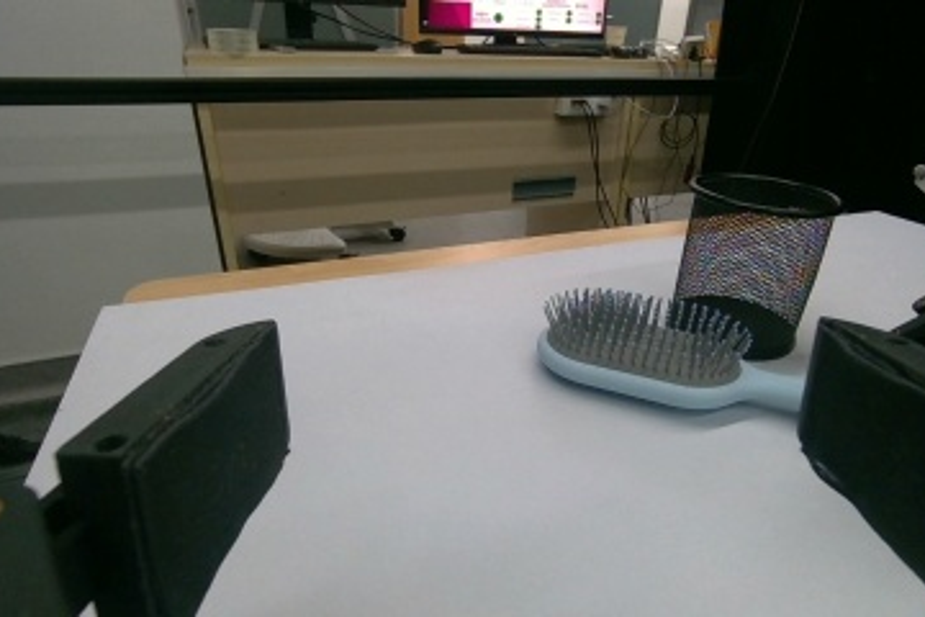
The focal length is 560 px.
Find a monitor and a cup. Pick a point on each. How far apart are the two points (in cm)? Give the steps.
Monitor: pixel (553, 26), depth ≈ 176.5 cm
Cup: pixel (761, 217), depth ≈ 31.1 cm
Offset in the image plane ≈ 84.7 cm
Depth offset = 176.5 − 31.1 = 145.4 cm
Distance = √(offset in the image plane² + depth offset²) = √(84.7² + 145.4²) = 168.3 cm
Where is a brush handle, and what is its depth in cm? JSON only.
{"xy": [766, 389], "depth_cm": 30.0}
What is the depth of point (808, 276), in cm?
33.5
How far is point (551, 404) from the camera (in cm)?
30.2
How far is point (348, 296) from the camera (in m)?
0.416
